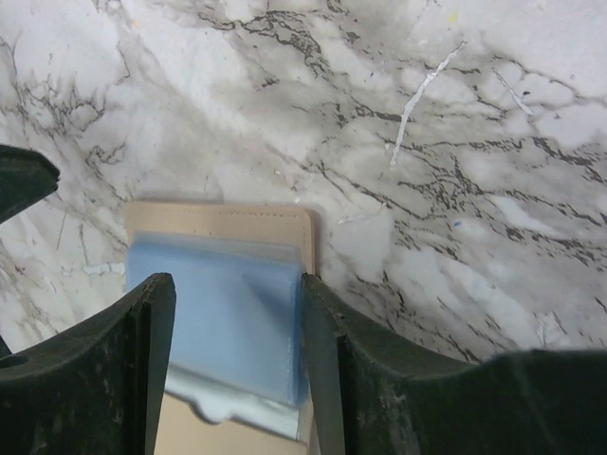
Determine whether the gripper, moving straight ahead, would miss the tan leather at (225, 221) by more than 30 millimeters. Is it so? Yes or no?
No.
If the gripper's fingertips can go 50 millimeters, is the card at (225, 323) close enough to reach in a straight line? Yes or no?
Yes.
